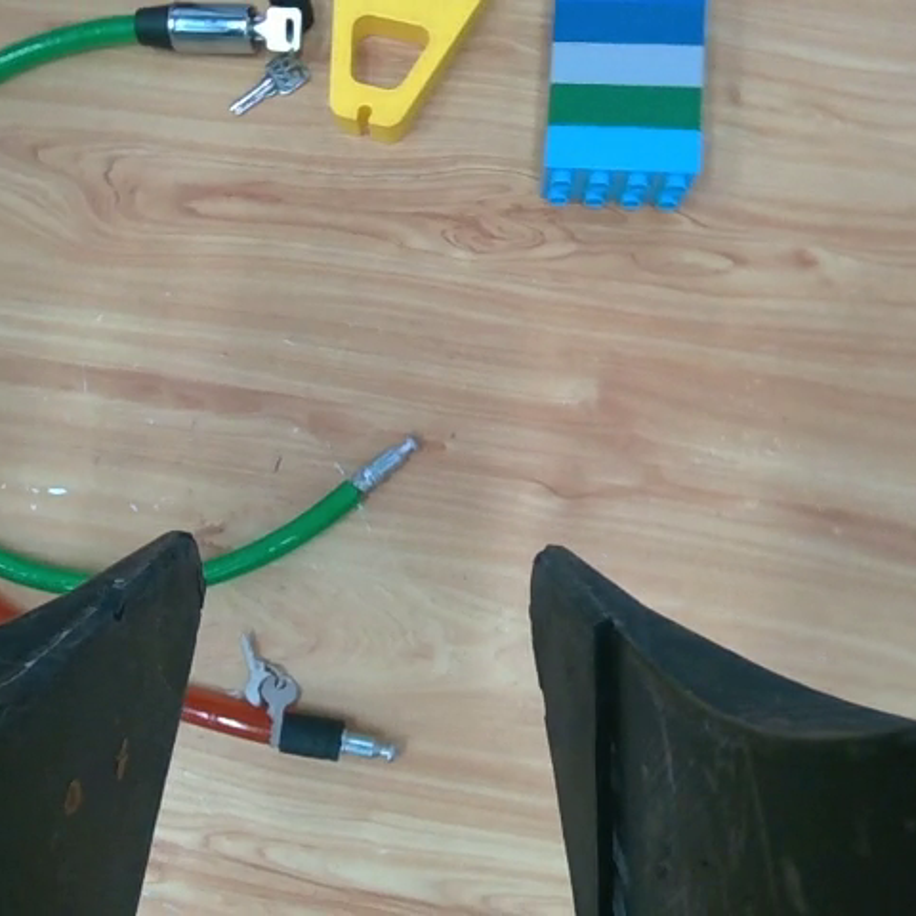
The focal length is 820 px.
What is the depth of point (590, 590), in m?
0.113
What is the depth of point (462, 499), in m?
0.360
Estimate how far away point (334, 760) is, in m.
0.338
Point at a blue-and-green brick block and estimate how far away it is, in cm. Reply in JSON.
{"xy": [630, 42], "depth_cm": 34.7}
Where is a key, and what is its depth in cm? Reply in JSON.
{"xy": [287, 75], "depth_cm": 39.2}
